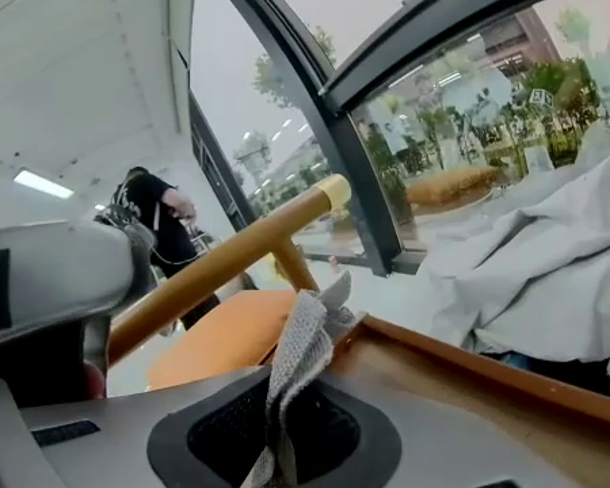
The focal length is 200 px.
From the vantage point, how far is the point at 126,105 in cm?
173.3

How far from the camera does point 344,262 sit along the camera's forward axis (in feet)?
3.368

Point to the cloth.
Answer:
[301, 340]

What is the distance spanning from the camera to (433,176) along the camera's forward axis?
0.578 m

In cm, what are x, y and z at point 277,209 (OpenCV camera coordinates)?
(-2.2, -2.8, 16.5)

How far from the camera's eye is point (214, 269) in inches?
5.25

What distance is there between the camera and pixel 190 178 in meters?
2.806

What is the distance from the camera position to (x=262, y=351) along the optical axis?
436 mm

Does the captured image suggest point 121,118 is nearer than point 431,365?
No

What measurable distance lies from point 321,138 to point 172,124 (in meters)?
2.886

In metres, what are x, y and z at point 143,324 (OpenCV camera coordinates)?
(-0.111, 0.054, 0.108)

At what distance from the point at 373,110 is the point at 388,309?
0.623 meters

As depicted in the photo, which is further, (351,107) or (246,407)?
(351,107)

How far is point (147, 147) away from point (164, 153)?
364 mm

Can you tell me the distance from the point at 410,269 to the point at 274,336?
20.47 inches

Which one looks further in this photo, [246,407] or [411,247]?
[411,247]

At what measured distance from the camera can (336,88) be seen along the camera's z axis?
56.2cm

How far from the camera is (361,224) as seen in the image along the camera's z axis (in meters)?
0.737
